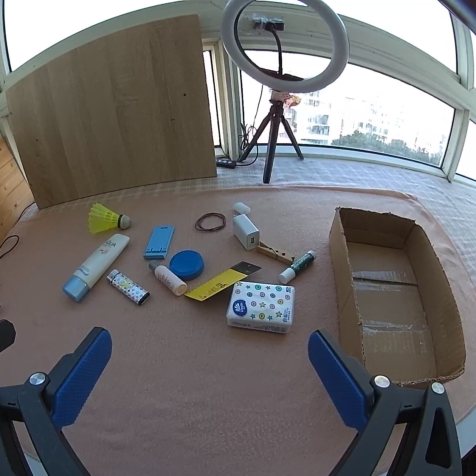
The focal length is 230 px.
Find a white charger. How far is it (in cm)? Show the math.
Location: (244, 229)
Endpoints: (234, 216), (257, 246)
Apparent size = √((257 − 234)² + (246 − 216)²) = 38 px
Real size ≈ 5.8 cm
Distance = focal length × real size / apparent size = 230 × 5.8 / 38 = 35.1 cm
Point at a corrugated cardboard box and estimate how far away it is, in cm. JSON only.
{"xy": [397, 309], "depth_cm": 24.4}
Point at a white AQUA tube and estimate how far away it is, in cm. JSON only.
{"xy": [86, 275], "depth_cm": 32.5}
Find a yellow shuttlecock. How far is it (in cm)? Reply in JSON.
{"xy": [101, 219], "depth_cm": 40.6}
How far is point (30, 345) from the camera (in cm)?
27.5
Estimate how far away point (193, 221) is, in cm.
42.1
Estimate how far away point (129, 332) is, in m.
0.285
